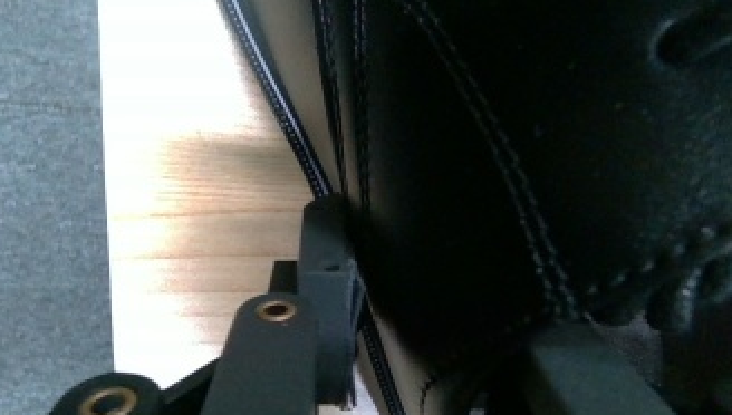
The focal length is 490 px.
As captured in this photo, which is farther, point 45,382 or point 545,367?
point 45,382

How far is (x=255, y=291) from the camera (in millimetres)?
145

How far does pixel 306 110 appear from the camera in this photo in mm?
102

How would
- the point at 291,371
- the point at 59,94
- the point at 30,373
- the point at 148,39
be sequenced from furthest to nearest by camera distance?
the point at 30,373, the point at 59,94, the point at 148,39, the point at 291,371

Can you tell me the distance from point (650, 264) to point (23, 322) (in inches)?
33.06

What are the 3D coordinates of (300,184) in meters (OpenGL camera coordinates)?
(-0.020, 0.007, -0.143)

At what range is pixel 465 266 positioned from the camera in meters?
0.072

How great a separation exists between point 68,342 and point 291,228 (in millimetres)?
731

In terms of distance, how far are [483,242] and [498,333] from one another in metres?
0.014

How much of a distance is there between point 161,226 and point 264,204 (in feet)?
0.098

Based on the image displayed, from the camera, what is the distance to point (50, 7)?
0.631 metres

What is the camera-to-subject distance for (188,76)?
0.129m

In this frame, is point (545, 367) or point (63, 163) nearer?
point (545, 367)

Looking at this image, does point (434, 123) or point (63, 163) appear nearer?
point (434, 123)

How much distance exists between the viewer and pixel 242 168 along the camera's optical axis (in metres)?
0.137

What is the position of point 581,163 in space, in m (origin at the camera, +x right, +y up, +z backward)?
(0.027, 0.005, -0.063)

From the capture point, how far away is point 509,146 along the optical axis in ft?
0.211

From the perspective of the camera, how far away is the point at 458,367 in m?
0.076

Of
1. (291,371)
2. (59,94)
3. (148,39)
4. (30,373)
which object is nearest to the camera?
(291,371)

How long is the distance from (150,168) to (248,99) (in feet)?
0.109

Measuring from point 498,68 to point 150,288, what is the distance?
117 millimetres

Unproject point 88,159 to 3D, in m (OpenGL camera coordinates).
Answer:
(-0.399, 0.069, -0.670)

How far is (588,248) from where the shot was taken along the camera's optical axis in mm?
65
